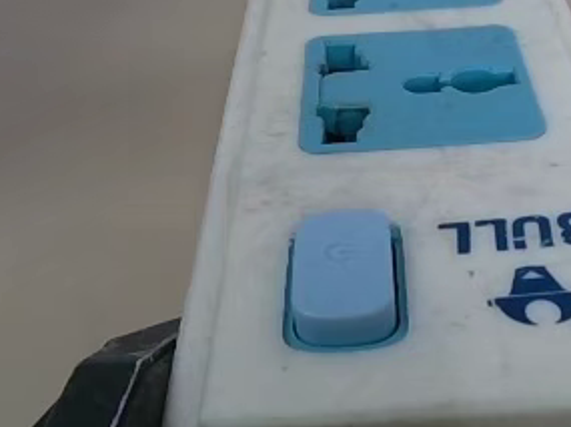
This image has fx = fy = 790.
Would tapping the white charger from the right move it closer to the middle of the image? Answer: yes
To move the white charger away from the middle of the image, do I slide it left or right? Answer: right
